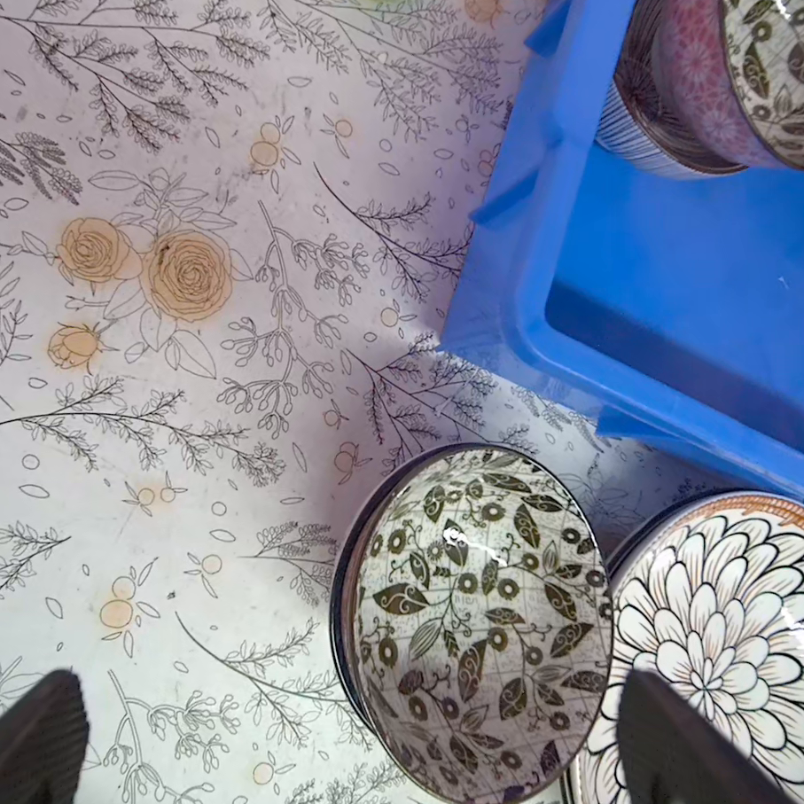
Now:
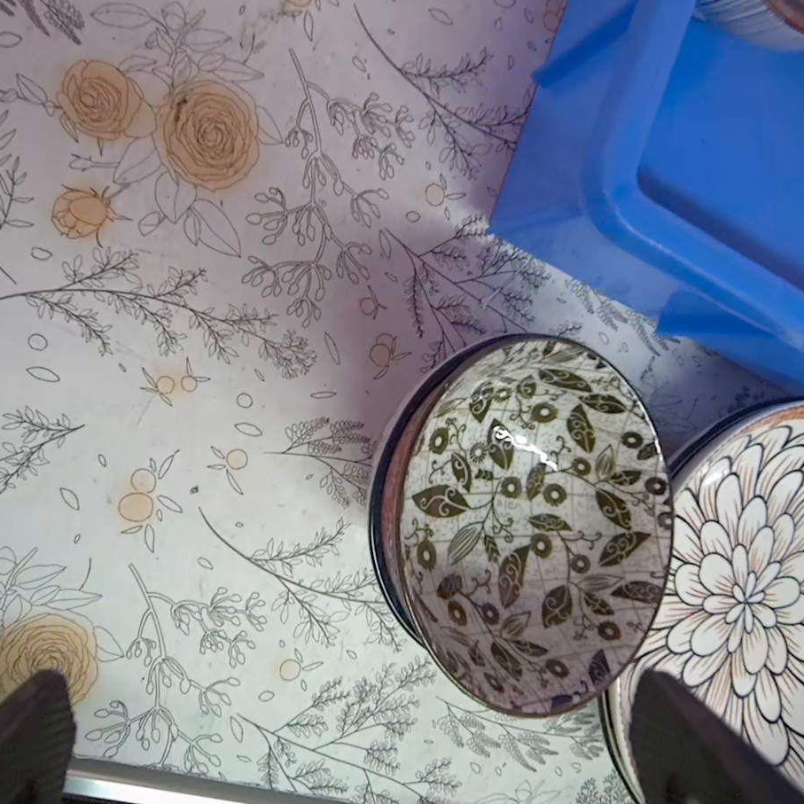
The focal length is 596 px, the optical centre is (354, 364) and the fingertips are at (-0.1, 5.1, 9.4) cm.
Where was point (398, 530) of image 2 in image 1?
[354, 629]
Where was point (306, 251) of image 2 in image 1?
[274, 371]
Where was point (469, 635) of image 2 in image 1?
[429, 729]
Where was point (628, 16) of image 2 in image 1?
[533, 180]
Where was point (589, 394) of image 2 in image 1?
[530, 494]
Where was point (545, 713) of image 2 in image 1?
out of view
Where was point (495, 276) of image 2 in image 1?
[446, 386]
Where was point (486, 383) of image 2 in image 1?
[436, 487]
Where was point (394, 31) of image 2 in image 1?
[348, 182]
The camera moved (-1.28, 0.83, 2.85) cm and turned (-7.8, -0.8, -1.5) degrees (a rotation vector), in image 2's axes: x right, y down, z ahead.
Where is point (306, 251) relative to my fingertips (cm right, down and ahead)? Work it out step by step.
Same point in image 1: (274, 371)
Lens distortion: small, but non-square pixels can throw off triangulation
Depth by eye ≈ 24.7 cm
Right of the camera ≈ -2.0 cm
Down from the camera ≈ -4.4 cm
From the fingertips = (right, down, depth) - fingertips = (-2.0, -4.4, 24.7) - (-0.1, 5.1, 9.4) = (-1.9, -9.5, 15.3) cm
Between the fingers? no
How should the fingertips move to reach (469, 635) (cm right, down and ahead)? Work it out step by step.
Same point in image 1: (429, 729)
Lens distortion: small
With the camera's turn undone = (429, 729) rotated by (7.8, 0.8, 1.5) degrees = (424, 628)
Shift in x = 424 - 469 = -45 px
Pixels from centre = 424 - 354 = 70 px
Depth = (focal length * move right - pixels from centre * move ahead) / shift = (596 * (-1.28) - 70 * 2.85) / (-45) = (-762.88 - 199.5) / (-45) = -962.38 / (-45) = 21.4 cm
Right of the camera ≈ 4.1 cm
Down from the camera ≈ 9.1 cm
From the fingertips = (right, down, depth) - fingertips = (4.1, 9.1, 21.4) - (-0.1, 5.1, 9.4) = (4.2, 4.0, 12.0) cm
Between the fingers? no
